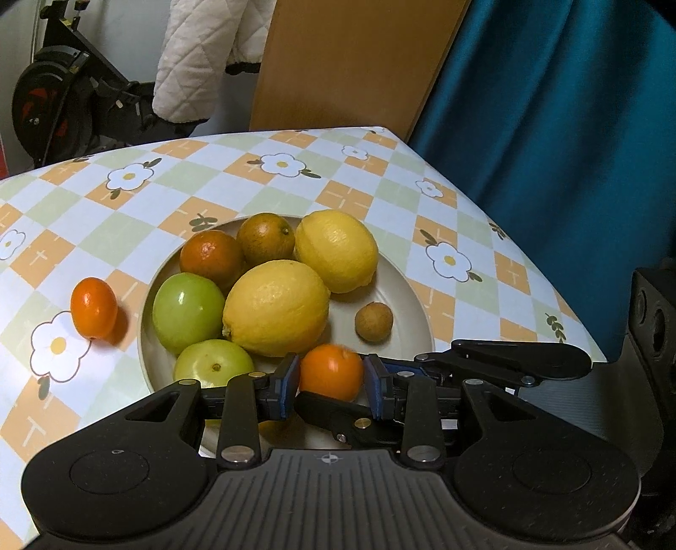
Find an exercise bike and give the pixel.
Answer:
(64, 106)

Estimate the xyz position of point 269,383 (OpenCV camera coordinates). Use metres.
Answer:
(-0.023, 0.036, 0.113)

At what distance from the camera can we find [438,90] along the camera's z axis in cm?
48.2

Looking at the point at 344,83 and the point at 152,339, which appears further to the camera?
the point at 344,83

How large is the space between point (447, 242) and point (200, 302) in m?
0.28

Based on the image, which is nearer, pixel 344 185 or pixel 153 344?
pixel 153 344

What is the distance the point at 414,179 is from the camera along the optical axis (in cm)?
42.1

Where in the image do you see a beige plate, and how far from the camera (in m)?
(401, 310), 0.240 m

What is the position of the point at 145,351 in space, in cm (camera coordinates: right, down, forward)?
(-10.6, 3.7, 15.8)

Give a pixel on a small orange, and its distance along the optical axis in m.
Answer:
(332, 372), 0.155 m

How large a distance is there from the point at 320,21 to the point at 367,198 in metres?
0.35

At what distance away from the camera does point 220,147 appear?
353 mm

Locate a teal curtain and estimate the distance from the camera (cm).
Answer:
(549,106), 35.5 cm

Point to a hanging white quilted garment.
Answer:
(199, 55)

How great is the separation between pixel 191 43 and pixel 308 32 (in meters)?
0.27

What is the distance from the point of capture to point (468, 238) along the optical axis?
1.184 feet

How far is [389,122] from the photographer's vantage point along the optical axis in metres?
0.55

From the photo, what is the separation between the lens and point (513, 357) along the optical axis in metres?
0.15

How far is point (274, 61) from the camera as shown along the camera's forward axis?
1.482 ft

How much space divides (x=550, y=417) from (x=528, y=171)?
0.51 metres

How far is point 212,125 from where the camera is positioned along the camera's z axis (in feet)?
3.42

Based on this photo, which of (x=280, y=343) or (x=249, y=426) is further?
(x=280, y=343)

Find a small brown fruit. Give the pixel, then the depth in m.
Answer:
(374, 322), 0.212 m
